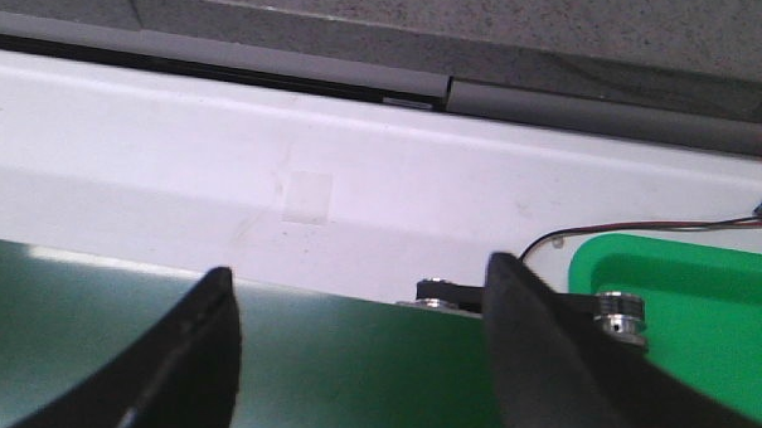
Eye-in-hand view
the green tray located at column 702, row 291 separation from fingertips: 36 centimeters
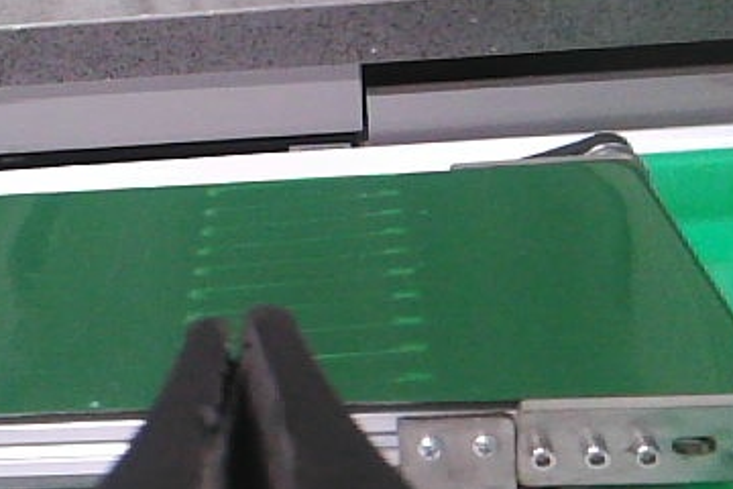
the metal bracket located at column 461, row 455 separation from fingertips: 20 centimeters
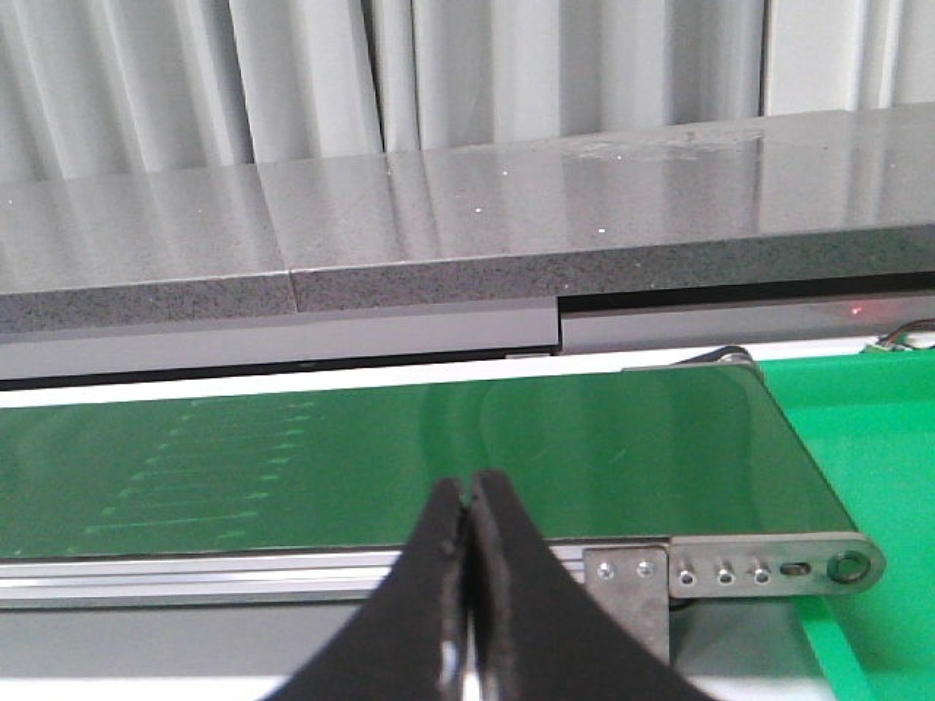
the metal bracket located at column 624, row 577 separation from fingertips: 20 centimeters
